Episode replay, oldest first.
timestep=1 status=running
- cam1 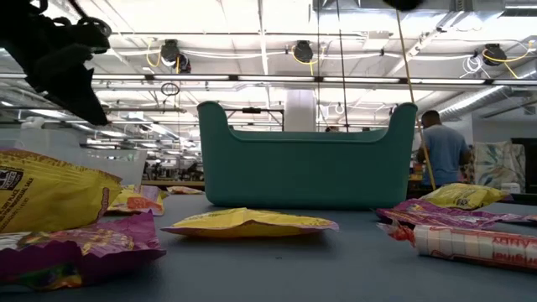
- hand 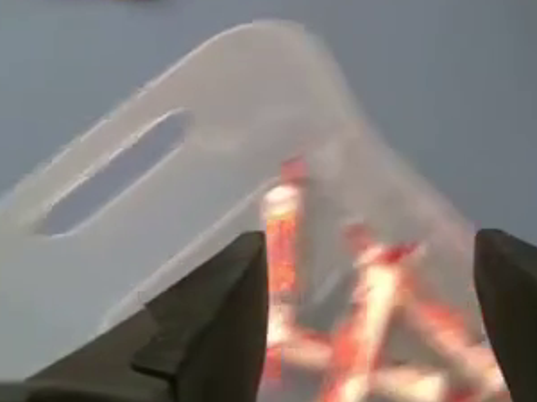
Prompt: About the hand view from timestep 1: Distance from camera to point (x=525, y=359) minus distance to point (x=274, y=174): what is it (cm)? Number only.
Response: -15.7

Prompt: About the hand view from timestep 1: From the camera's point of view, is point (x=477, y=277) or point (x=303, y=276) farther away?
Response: point (x=303, y=276)

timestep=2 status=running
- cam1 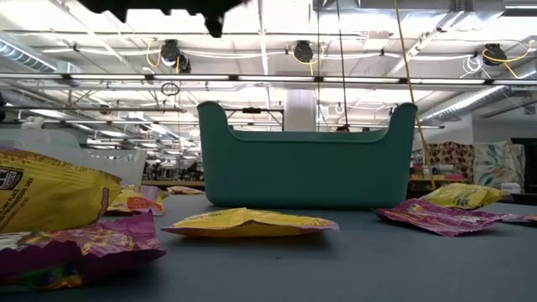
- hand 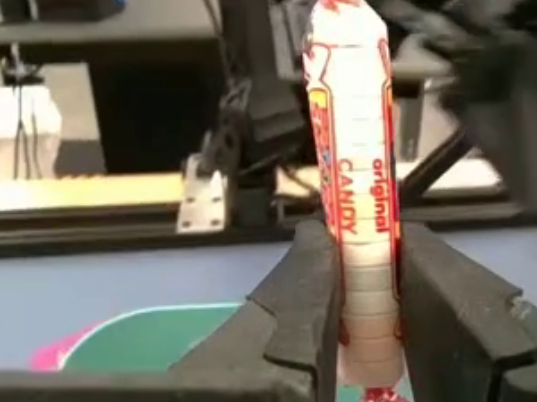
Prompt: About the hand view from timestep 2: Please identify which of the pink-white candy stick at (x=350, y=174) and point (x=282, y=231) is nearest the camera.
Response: pink-white candy stick at (x=350, y=174)

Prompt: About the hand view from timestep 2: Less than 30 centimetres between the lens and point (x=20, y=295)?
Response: no

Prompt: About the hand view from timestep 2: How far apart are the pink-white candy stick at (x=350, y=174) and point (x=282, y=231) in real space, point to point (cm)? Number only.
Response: 54.3

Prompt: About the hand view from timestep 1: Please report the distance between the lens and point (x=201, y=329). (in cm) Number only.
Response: 6.9

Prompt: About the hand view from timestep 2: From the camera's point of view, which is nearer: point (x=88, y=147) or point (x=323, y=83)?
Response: point (x=323, y=83)

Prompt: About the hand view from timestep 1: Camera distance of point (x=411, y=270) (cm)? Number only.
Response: 21.1

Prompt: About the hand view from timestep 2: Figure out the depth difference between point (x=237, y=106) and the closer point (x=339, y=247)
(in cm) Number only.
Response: 46.8

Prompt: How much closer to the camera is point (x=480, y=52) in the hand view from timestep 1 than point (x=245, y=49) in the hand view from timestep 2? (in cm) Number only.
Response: 31.9

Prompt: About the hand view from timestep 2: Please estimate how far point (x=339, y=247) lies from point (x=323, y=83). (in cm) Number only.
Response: 2.8

